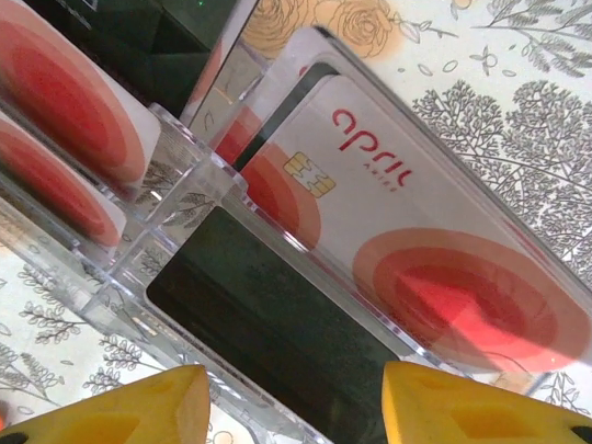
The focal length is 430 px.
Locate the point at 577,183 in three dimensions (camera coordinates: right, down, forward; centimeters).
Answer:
(13.9, -1.9, 21.0)

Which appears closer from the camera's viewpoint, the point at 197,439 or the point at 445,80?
the point at 197,439

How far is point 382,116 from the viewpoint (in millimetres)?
76

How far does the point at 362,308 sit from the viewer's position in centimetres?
12.0

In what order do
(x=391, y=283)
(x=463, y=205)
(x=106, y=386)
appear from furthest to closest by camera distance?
(x=106, y=386) → (x=391, y=283) → (x=463, y=205)

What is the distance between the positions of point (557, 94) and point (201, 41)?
7.43 inches

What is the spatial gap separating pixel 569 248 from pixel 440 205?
0.17 metres

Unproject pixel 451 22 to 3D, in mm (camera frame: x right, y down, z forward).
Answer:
(70, -91, 193)

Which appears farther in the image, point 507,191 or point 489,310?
point 507,191

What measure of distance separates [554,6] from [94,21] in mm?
204

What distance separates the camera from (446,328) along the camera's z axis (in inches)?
4.35

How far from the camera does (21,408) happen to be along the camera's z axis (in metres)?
0.18

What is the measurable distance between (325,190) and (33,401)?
0.17 metres

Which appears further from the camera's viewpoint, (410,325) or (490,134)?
(490,134)

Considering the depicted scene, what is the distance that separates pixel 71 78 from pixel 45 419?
0.230ft

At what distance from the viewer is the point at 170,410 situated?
7.0cm

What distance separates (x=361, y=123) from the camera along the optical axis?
3.10 inches

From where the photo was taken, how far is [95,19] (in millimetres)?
95

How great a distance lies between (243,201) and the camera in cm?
11.1

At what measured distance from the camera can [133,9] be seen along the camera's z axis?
88mm

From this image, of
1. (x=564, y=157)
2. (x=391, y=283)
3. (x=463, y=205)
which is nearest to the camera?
(x=463, y=205)

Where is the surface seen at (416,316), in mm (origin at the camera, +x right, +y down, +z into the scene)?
(32, 25, 113)

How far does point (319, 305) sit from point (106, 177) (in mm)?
70
